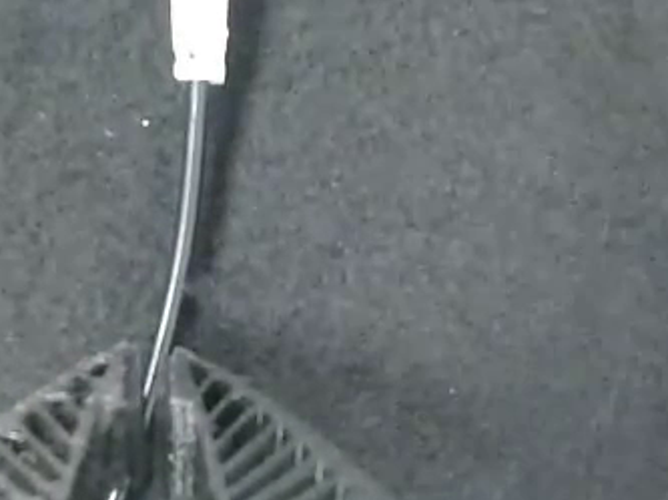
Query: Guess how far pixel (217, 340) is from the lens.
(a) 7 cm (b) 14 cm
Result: (b)
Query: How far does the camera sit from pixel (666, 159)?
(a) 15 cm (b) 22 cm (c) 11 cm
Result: (a)
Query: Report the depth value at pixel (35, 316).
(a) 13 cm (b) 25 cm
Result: (a)
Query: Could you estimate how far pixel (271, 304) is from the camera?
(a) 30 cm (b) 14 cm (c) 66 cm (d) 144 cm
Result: (b)
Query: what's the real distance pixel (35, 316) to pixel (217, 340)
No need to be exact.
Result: 3 cm
